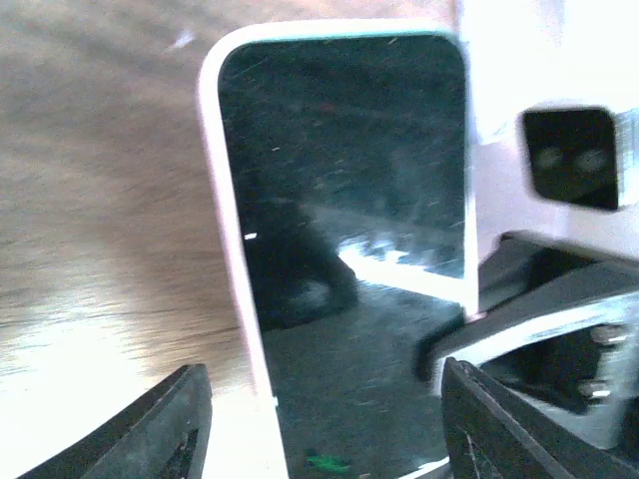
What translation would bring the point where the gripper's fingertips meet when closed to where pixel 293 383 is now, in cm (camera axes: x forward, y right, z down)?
(1.7, -0.9, 0.6)

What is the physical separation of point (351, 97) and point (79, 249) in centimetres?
9.8

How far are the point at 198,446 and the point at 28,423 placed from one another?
0.229ft

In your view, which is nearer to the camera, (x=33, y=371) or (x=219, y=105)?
(x=219, y=105)

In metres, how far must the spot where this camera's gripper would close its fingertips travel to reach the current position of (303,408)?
0.03

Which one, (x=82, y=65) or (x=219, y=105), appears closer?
(x=219, y=105)

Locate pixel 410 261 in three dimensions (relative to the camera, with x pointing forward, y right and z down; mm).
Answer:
(117, 26, 6)

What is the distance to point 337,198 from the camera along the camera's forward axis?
104 mm

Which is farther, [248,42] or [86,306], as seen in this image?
[86,306]

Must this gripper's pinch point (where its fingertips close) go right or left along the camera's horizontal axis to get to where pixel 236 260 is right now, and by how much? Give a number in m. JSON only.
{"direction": "left", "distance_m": 0.023}

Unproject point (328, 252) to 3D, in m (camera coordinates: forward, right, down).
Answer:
(0.106, 0.001, 0.003)

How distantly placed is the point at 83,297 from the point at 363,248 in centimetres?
9.2

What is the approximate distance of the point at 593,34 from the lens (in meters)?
0.65

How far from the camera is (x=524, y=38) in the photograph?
474 mm

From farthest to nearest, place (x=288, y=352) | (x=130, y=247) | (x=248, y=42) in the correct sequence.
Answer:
(x=130, y=247) → (x=288, y=352) → (x=248, y=42)

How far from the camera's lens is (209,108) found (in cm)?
8.9

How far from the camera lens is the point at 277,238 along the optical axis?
0.10 m

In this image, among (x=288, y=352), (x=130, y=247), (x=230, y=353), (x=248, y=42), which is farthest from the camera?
(x=230, y=353)

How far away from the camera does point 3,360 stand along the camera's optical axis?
111 mm

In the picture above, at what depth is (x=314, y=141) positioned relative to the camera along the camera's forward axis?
9.8 centimetres

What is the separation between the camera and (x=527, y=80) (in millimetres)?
489

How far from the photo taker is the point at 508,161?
44.2 centimetres

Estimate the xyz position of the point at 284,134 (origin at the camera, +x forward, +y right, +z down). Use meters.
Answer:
(0.095, -0.010, -0.027)

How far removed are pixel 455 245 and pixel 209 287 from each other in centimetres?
9.8

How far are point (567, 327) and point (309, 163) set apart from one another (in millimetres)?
105

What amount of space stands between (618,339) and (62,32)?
20.7 centimetres

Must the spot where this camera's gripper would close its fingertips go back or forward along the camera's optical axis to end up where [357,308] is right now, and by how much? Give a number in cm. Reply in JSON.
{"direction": "forward", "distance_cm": 1.9}
